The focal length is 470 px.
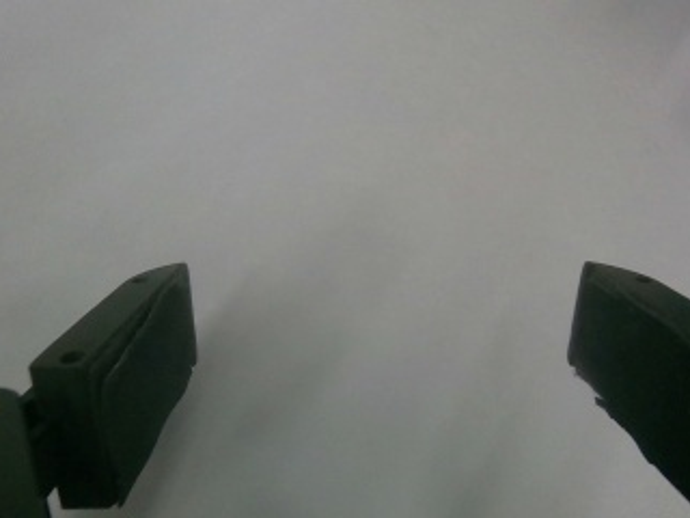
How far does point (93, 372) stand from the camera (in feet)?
0.20

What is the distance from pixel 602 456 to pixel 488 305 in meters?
0.06

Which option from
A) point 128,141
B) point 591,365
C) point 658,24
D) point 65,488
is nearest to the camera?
point 65,488

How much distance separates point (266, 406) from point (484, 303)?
8.2 cm

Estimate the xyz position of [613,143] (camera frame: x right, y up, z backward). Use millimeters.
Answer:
(121, 52, -214)

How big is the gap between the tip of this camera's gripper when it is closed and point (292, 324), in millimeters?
36

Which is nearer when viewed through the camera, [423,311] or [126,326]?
[126,326]

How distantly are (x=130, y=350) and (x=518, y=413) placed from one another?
5.06 inches

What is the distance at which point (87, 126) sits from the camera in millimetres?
137

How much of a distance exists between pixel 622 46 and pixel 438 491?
0.762 feet

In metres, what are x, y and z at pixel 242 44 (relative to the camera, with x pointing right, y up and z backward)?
(-0.036, 0.075, -0.163)

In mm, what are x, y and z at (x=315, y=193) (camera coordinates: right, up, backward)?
(-10, 22, -155)

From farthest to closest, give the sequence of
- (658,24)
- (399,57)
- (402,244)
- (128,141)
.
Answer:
(658,24)
(399,57)
(402,244)
(128,141)

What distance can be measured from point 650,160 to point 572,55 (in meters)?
0.06

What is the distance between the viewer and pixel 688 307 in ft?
0.25

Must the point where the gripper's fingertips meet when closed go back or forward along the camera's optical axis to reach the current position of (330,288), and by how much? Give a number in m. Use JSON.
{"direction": "forward", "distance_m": 0.032}

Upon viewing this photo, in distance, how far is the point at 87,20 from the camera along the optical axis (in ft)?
0.48

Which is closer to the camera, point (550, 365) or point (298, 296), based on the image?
point (298, 296)

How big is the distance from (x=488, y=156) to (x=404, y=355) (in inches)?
3.46

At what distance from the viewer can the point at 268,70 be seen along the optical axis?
0.536 ft

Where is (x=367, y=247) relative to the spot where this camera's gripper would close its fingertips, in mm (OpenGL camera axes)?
(0, 11, -41)

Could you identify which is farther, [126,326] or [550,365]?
[550,365]

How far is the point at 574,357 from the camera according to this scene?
0.09 meters

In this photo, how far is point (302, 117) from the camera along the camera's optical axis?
0.532 ft

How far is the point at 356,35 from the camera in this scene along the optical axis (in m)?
0.18

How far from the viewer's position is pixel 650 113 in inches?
9.03

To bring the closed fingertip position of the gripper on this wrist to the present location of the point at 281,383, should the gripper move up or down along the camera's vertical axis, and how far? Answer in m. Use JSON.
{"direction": "down", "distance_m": 0.028}
